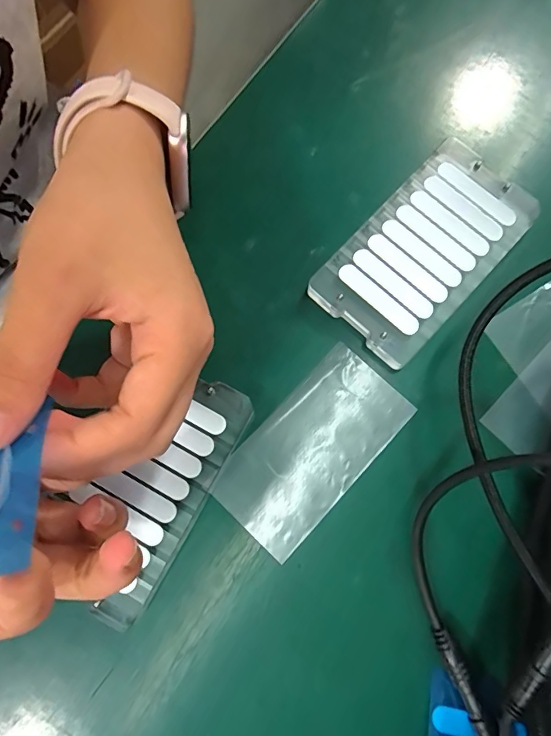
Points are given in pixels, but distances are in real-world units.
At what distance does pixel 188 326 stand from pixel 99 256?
1.44 inches

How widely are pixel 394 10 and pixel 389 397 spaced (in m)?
0.245

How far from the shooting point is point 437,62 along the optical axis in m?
0.280

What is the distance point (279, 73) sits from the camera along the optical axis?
0.907 ft

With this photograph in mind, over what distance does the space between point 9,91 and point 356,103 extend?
7.48 inches

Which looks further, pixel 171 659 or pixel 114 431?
pixel 171 659

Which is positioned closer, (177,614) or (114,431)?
(114,431)

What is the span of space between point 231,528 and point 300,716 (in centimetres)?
8.8

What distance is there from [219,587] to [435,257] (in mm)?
204

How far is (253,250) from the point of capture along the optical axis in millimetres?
257

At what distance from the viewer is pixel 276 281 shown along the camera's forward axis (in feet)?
0.828

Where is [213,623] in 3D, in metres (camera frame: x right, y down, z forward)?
(-0.030, 0.124, 0.220)

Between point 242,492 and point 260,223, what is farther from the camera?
point 260,223

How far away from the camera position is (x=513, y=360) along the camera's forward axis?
0.805 feet

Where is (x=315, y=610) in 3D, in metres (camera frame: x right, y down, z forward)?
(0.019, 0.117, 0.217)

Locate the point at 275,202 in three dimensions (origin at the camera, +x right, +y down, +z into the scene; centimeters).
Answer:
(0.0, -9.6, 26.2)

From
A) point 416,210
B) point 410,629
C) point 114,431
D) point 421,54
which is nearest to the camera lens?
point 114,431

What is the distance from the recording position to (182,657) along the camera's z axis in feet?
0.712

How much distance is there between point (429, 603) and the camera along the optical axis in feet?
0.711

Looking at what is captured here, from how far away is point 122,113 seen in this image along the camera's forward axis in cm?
17.6

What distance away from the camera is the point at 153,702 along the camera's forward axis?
0.213 meters

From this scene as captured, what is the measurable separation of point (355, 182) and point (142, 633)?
26.3cm

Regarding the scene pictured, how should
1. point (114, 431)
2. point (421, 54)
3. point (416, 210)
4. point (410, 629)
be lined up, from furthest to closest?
point (421, 54), point (416, 210), point (410, 629), point (114, 431)
